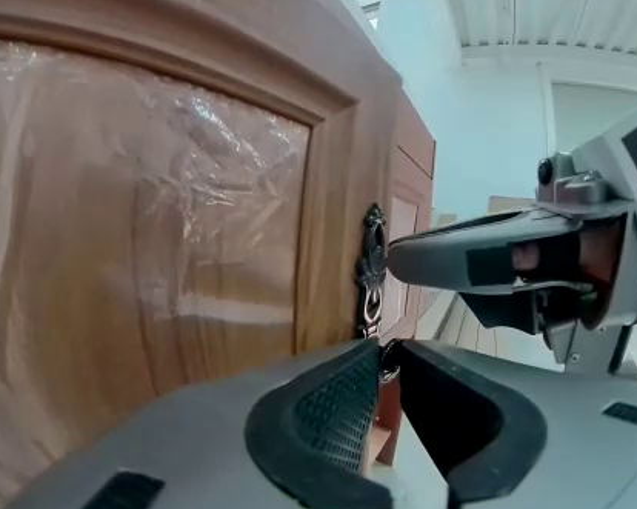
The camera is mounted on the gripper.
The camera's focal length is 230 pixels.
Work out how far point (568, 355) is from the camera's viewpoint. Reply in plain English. The camera is separated from point (568, 355) by 0.08 meters.
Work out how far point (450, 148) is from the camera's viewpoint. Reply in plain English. The camera is separated from point (450, 148) by 2.34 meters.
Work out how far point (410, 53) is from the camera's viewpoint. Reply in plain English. The camera is separated from point (410, 53) by 2.02 meters.
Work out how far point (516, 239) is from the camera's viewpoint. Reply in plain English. The camera is separated from point (516, 239) by 0.09 meters.
